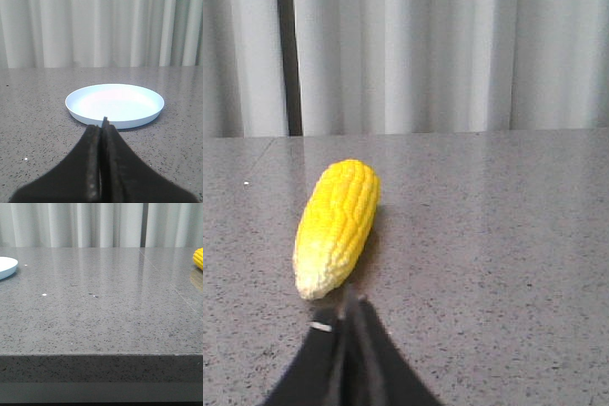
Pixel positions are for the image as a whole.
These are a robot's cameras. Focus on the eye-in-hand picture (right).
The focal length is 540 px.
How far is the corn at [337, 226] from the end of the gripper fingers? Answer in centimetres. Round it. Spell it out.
Twenty-three centimetres.

